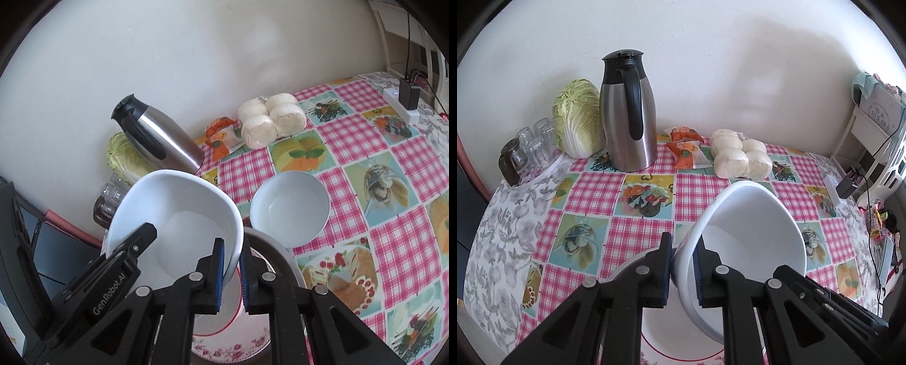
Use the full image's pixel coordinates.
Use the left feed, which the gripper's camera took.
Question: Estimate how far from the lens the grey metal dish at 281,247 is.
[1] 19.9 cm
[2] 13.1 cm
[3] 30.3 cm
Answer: 1

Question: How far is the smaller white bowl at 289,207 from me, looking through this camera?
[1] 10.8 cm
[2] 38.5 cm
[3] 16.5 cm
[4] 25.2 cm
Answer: 4

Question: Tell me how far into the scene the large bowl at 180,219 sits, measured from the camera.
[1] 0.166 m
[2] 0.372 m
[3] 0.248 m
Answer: 1

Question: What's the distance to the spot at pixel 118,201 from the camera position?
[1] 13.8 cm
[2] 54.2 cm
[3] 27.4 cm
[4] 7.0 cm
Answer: 2

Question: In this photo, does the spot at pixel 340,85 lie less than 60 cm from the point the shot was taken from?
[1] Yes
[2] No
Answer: 1

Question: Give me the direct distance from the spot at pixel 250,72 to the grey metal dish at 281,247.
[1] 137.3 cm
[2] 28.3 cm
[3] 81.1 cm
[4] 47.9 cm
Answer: 4

